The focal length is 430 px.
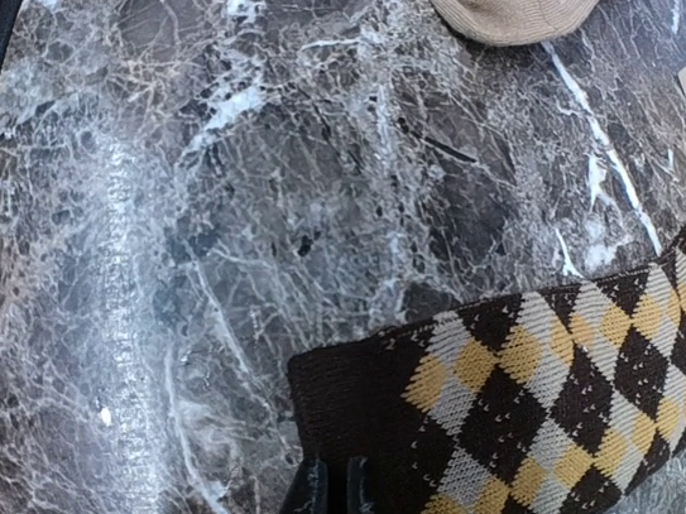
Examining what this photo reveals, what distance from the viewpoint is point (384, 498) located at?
0.075 metres

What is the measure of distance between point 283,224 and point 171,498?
76mm

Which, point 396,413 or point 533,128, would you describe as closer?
point 396,413

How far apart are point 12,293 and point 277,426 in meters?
0.080

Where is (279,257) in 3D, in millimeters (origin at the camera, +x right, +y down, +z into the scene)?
(-16, 0, 109)

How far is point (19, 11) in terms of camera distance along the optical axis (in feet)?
0.360

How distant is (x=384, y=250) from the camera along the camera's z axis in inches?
4.50

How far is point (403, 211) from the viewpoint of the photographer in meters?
0.118

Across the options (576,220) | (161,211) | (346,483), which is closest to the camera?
(346,483)

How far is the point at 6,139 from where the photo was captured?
101 mm

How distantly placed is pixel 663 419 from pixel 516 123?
11.3cm

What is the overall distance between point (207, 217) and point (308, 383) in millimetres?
49

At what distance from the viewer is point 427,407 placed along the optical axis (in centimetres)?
10.1

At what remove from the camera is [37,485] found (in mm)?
83

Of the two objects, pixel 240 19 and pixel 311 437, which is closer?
pixel 311 437

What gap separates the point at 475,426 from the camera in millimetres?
101

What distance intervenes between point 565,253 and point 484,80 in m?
0.064

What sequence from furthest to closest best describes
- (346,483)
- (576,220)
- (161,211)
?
(576,220) > (161,211) > (346,483)

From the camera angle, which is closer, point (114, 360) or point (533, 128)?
point (114, 360)

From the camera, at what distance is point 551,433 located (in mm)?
103

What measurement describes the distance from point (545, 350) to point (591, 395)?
0.076 ft

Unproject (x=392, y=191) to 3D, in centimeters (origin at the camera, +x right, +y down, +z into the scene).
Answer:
(1.4, -1.8, 11.8)

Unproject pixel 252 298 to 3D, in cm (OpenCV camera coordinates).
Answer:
(-2.2, 1.0, 10.5)
